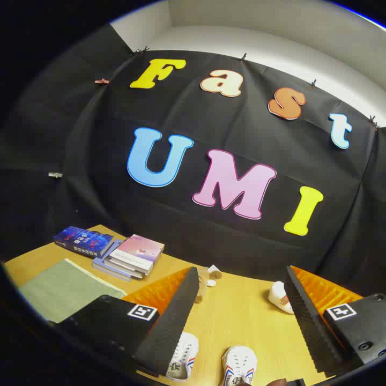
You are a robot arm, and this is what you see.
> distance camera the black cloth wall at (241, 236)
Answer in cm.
86.7
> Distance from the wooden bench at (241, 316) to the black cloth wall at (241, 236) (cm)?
49.1
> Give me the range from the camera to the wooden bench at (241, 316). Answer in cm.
45.2
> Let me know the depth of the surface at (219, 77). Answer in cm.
84.2
